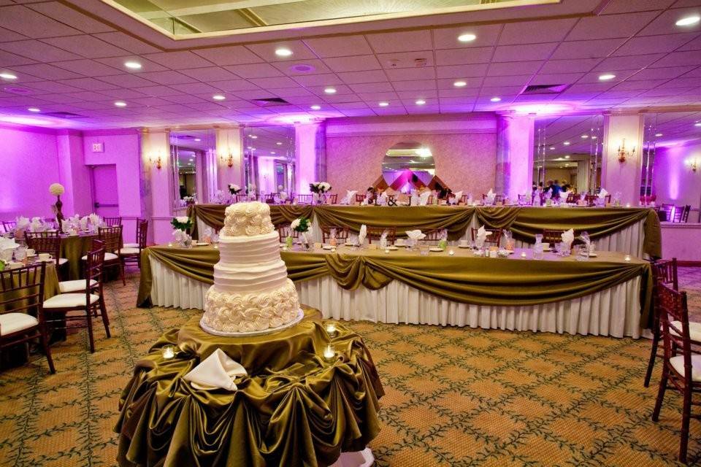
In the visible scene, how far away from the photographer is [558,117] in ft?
30.4

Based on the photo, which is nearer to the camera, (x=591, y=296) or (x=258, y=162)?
(x=591, y=296)

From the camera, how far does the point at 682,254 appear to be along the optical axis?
8.66m

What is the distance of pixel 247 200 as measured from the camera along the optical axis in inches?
332

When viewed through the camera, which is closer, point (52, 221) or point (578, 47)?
point (578, 47)

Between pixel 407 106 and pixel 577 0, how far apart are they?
4973mm

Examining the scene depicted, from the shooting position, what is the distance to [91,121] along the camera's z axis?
9852 millimetres

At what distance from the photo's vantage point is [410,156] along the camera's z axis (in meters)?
9.96

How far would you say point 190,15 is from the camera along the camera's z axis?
4656 millimetres

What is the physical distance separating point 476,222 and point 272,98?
14.3ft

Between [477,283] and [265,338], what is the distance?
10.0 ft

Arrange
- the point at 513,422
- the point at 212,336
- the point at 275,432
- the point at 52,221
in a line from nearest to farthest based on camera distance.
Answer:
the point at 275,432 < the point at 212,336 < the point at 513,422 < the point at 52,221

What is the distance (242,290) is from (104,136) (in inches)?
462

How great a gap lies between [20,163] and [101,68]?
678 centimetres

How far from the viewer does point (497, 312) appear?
4.62 meters

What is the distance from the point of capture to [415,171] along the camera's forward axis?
10.0 m

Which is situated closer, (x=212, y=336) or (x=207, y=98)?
(x=212, y=336)

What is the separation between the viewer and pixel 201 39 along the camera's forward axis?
454cm

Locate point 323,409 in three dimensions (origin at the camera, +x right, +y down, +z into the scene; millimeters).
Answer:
(-121, 779, 1786)

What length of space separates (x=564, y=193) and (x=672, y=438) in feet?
18.3

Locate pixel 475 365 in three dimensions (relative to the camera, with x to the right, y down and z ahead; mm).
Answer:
(1139, 1206, 3701)

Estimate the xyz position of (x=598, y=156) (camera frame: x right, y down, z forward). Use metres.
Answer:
(5.66, -1.76, 9.23)

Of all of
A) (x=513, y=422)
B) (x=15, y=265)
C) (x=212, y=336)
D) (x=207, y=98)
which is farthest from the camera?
(x=207, y=98)
